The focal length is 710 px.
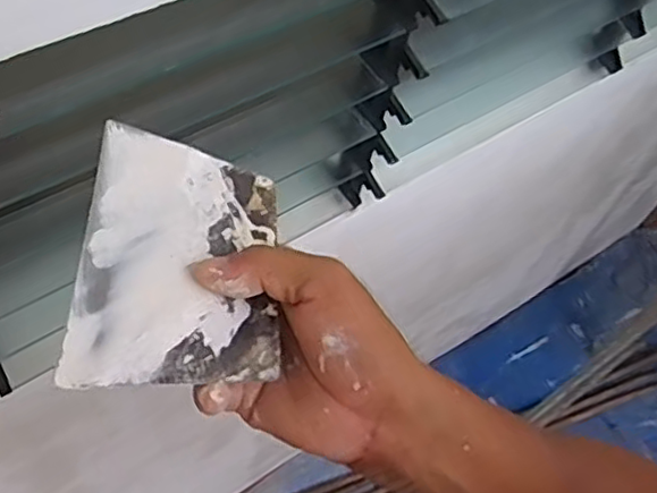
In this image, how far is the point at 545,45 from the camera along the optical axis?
60.85 inches

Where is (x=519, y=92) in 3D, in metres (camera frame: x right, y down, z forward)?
(0.458, -0.379, 1.741)

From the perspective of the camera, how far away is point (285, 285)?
1.033ft

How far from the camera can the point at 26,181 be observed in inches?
23.83

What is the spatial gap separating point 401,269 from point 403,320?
0.971 feet

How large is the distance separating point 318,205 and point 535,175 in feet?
4.19

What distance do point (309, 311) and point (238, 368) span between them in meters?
0.04

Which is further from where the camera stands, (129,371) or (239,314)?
(239,314)

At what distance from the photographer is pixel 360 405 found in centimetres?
31.7

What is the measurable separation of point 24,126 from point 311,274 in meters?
0.39

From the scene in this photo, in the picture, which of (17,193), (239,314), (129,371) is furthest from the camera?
(17,193)

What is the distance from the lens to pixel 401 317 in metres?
2.76

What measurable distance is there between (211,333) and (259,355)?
0.92 inches

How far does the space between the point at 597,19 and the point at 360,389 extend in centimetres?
131.1

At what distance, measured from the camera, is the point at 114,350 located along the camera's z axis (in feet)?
0.95

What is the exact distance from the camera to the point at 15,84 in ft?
1.83

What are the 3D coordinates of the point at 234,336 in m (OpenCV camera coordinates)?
(-0.043, 0.039, 0.320)

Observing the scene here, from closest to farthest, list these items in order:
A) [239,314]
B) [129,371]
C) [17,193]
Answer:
[129,371] → [239,314] → [17,193]

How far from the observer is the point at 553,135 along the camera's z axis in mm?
2132

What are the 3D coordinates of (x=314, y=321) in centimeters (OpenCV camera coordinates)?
(-0.7, 3.2, 31.5)

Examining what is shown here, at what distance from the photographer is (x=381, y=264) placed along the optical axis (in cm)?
253.7
